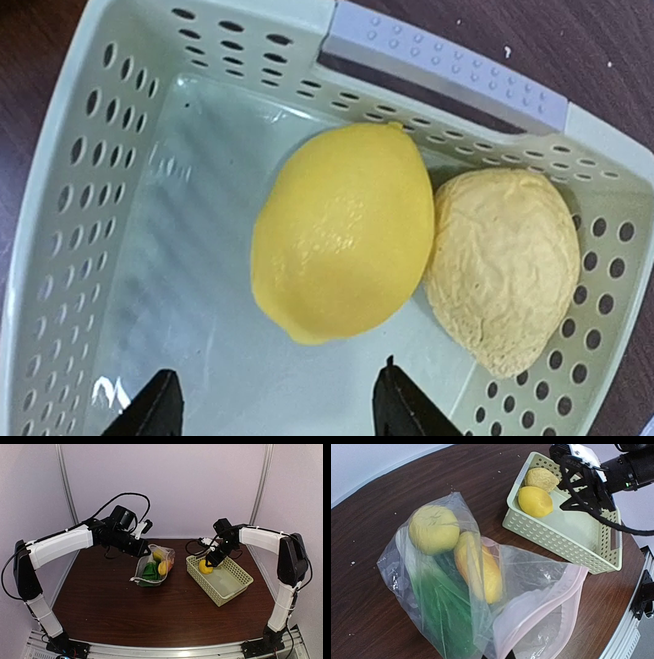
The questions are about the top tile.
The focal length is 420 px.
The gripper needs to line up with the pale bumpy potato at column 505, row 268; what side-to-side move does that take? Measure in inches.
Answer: 3.0 in right
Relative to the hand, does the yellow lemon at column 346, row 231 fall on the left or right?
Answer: Right
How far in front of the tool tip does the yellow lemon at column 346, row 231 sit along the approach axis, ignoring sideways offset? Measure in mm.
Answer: 47 mm
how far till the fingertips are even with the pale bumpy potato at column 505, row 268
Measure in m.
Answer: 0.035 m
